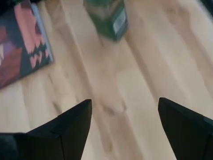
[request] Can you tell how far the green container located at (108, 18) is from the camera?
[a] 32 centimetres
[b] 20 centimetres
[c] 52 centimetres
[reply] [b]
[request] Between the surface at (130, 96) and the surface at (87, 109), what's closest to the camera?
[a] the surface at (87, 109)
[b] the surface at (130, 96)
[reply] [a]
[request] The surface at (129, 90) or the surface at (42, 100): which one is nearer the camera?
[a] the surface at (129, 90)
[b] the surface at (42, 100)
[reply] [a]
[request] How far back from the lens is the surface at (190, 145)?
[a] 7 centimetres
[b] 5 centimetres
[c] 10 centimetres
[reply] [a]
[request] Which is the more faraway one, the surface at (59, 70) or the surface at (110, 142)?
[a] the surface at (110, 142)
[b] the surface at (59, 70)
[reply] [b]
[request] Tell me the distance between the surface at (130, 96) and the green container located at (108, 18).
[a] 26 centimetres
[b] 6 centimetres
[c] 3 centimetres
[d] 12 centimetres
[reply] [d]
